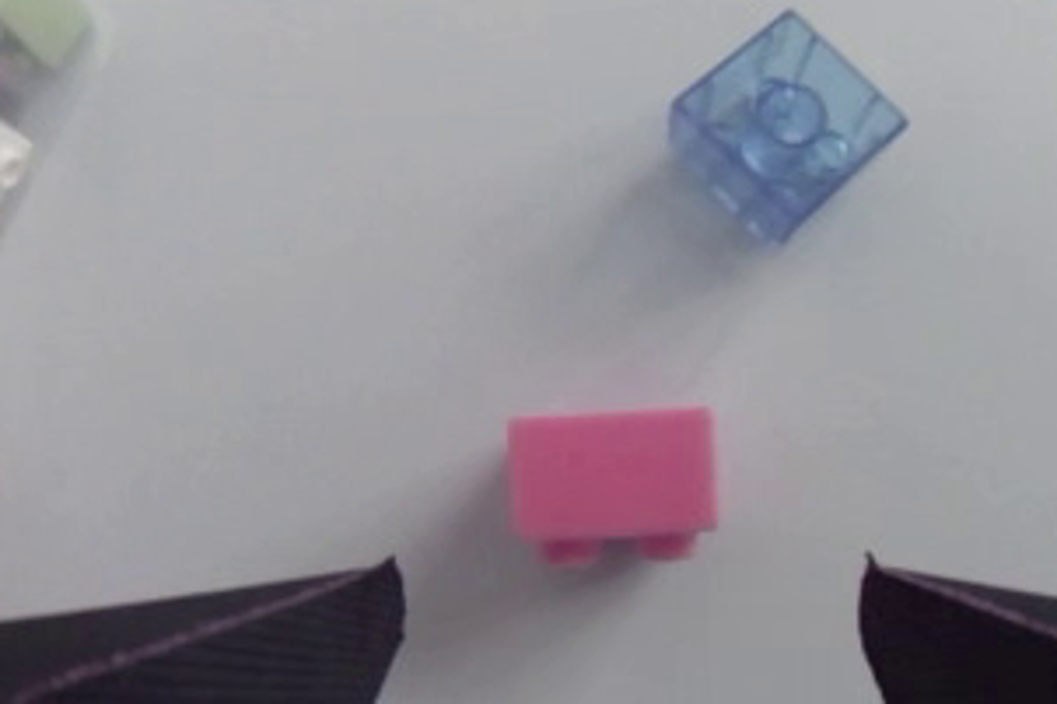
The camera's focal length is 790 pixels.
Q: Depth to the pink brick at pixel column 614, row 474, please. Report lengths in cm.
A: 11.9 centimetres
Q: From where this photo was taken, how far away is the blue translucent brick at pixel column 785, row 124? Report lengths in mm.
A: 135 millimetres
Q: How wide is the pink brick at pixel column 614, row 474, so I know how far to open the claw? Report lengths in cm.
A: 2.0 centimetres
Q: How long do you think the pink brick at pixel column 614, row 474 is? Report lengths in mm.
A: 31 millimetres
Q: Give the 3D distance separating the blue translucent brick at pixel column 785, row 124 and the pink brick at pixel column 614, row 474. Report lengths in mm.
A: 69 millimetres
